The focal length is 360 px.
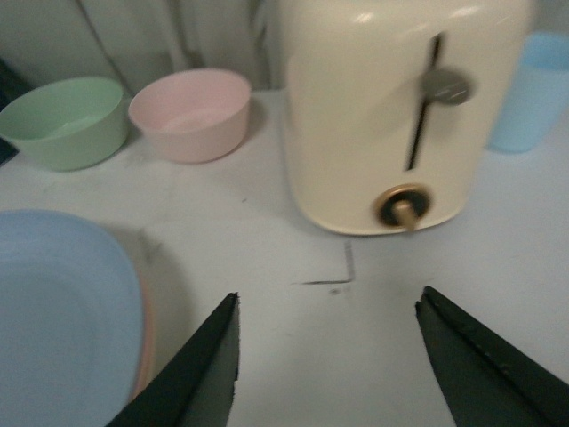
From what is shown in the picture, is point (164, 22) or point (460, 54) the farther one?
point (164, 22)

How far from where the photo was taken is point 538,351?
8.82 inches

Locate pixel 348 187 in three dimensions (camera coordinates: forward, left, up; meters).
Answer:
(0.230, -0.041, 0.020)

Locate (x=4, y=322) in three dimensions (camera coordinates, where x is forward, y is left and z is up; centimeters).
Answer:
(25.2, 20.1, -7.5)

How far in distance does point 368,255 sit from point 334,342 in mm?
75

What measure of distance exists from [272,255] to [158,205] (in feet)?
0.429

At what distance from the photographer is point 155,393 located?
6.7 cm

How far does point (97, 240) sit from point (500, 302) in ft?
0.984

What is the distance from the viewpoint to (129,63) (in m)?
0.381

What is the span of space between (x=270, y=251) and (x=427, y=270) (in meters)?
0.121

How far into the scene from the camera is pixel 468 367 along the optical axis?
0.074 metres

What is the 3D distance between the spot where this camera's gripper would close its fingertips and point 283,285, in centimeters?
16.6

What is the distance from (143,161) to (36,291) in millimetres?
172

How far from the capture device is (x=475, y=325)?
3.20 inches

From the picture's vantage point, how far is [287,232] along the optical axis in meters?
0.301

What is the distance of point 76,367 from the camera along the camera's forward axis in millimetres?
224

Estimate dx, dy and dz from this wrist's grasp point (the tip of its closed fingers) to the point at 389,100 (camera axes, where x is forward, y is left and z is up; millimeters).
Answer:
(86, -48, 85)

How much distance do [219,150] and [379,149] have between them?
0.679 feet

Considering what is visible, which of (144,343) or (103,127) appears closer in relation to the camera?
(144,343)

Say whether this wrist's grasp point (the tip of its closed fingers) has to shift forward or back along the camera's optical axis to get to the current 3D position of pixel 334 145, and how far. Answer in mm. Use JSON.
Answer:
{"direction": "forward", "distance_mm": 108}

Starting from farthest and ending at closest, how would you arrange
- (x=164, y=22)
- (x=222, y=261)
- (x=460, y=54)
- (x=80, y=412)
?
1. (x=164, y=22)
2. (x=222, y=261)
3. (x=80, y=412)
4. (x=460, y=54)

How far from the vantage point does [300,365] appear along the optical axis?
22.2 centimetres

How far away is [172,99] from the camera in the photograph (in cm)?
40.8

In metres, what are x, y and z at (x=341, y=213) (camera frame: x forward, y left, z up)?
(0.249, -0.040, 0.003)

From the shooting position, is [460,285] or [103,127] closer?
[460,285]

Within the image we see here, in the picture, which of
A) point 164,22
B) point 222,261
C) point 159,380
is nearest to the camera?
point 159,380

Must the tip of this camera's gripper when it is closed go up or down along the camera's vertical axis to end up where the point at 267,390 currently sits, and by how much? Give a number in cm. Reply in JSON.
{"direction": "down", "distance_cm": 8.2}
